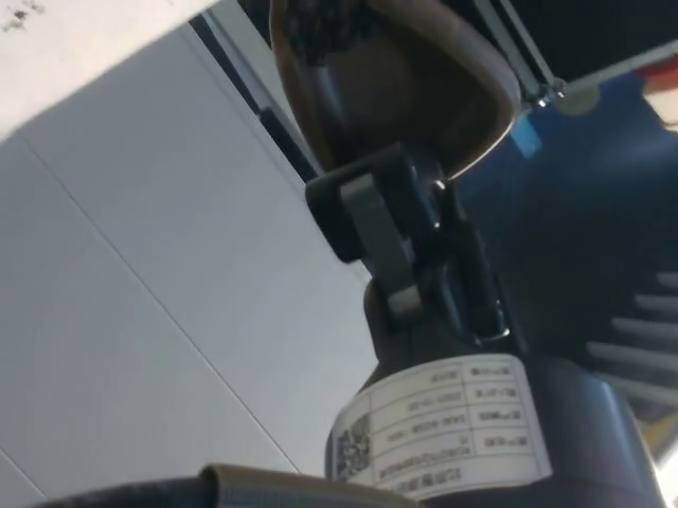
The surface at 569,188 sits 211.0cm from the camera.
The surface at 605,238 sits 218.1cm from the camera.
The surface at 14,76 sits 53.9cm from the camera.
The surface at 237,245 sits 104.7cm from the camera.
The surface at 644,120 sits 212.0cm from the camera.
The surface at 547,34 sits 153.5cm from the camera.
